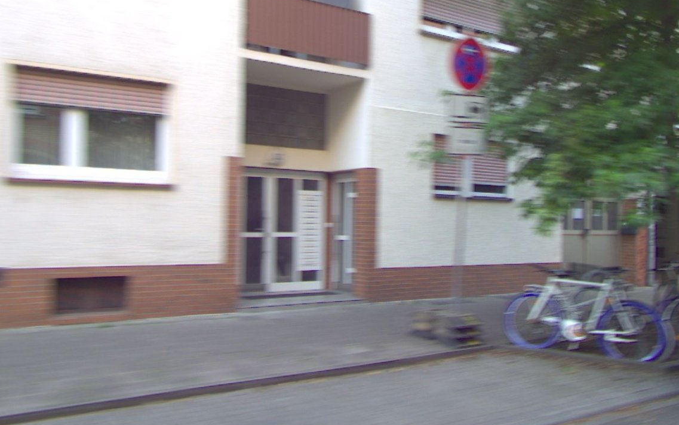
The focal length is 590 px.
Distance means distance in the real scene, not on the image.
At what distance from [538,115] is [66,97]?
5.69 m

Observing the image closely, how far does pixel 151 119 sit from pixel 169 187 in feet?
3.38

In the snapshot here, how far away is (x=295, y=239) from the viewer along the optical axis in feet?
34.4

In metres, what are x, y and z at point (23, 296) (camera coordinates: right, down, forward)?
(-3.80, 0.97, 6.89)

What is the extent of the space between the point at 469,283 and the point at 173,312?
5.59 metres

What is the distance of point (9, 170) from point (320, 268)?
550cm

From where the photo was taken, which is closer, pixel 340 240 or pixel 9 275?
pixel 9 275

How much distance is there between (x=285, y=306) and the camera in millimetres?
8688

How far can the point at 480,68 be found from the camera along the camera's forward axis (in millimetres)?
6893

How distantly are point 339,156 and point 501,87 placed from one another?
3.02m

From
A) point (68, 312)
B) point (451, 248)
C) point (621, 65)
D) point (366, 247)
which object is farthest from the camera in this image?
point (451, 248)

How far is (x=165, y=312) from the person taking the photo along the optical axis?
785 centimetres

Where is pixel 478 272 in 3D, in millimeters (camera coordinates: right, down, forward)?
(2597, 1083, 11175)

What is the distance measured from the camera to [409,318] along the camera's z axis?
23.3 ft

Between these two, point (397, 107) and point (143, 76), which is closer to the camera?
point (143, 76)

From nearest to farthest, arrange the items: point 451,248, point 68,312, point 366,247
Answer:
1. point 68,312
2. point 366,247
3. point 451,248

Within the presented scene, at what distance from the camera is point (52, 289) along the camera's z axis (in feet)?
23.6

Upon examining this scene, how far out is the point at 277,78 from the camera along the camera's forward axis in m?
9.98

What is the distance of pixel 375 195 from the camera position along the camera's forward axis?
9799 millimetres

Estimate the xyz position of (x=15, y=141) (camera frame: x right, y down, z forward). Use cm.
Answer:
(-410, -86, 723)

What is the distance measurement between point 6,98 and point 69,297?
246 centimetres

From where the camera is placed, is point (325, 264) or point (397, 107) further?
point (325, 264)

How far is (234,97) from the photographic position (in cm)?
839
